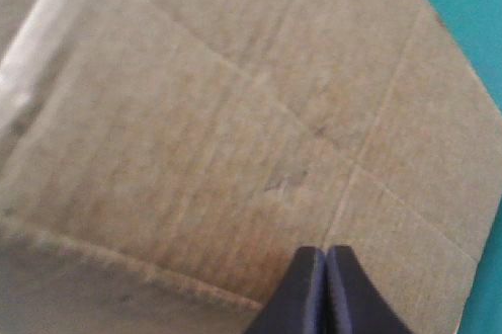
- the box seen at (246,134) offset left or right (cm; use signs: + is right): -1.7
